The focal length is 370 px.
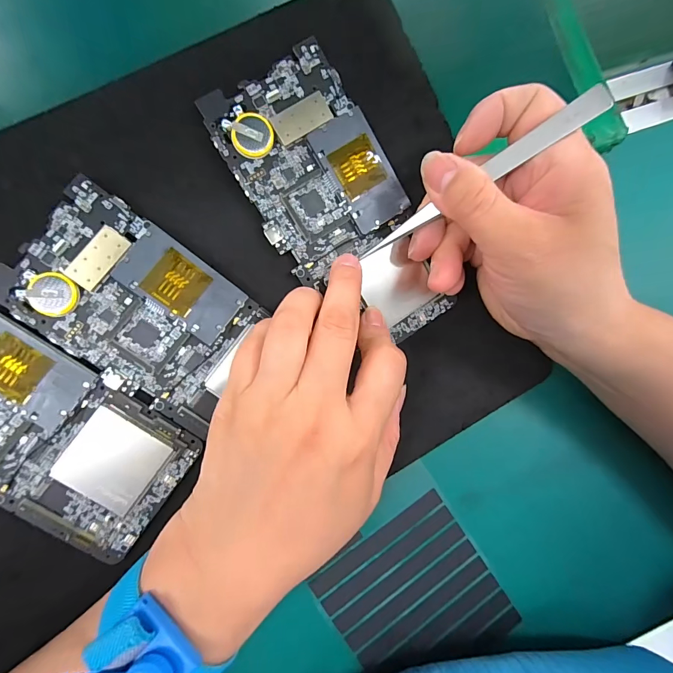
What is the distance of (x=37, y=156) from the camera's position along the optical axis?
0.583ft

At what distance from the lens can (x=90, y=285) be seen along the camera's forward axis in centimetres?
17.6

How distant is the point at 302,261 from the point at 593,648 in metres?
0.279

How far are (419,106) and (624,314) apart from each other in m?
0.146

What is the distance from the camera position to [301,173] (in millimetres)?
192

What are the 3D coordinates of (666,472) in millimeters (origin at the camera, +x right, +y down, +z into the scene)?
(201, 83, 226)

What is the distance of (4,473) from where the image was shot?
0.173 meters

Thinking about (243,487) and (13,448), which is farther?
(13,448)

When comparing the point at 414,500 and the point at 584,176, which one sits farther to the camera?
the point at 414,500

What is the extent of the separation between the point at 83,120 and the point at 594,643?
39.9 cm

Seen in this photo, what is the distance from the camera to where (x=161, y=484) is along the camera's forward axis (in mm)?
189

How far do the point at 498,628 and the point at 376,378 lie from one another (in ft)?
0.592

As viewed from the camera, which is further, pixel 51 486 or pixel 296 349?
pixel 51 486

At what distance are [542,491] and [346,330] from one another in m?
0.176

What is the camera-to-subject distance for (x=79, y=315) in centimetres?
17.7

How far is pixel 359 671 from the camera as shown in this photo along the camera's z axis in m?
0.208

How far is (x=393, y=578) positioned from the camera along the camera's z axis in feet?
0.718

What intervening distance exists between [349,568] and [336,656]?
1.81 inches

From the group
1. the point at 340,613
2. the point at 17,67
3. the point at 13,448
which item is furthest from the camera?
the point at 17,67

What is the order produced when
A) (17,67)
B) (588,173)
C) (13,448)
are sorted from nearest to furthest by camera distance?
(588,173) < (13,448) < (17,67)

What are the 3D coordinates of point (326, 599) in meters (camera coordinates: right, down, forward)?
(-0.006, 0.150, 0.212)

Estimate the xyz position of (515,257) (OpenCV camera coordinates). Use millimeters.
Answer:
(75, -33, 156)

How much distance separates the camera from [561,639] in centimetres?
22.0
